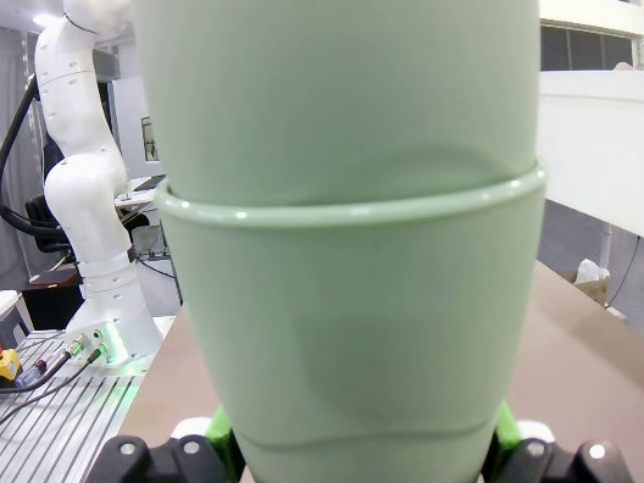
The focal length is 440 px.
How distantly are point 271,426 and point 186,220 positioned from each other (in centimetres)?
4.2

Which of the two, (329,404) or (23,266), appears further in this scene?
(23,266)

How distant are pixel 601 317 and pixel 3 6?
483.9 centimetres

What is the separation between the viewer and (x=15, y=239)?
11.785 ft

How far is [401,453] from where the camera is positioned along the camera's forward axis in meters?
0.07

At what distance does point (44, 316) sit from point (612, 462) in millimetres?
2631

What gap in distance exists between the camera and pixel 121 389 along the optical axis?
27.31 inches

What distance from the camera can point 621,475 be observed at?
0.07 metres

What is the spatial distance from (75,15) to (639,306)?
2.79 m

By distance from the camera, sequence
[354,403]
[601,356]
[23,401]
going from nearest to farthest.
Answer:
[354,403] < [601,356] < [23,401]

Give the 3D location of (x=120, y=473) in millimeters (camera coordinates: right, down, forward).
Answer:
(-42, 48, 75)

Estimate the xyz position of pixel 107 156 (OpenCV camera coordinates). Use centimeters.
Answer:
(-38.8, -15.4, 71.8)

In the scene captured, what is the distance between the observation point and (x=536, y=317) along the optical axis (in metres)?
0.52

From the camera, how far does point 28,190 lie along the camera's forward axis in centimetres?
384.5

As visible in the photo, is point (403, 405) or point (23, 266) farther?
point (23, 266)

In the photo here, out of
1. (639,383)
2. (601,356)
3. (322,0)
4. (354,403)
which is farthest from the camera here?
(601,356)

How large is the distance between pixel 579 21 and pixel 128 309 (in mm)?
6817

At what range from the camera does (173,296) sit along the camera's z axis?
250.4 cm

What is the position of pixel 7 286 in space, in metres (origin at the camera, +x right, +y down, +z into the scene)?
(-3.012, 0.412, 3.425)

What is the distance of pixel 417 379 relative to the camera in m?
0.07

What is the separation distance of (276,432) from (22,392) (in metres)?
0.84

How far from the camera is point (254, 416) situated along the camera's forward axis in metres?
0.08

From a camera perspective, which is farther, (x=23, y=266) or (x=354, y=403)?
(x=23, y=266)
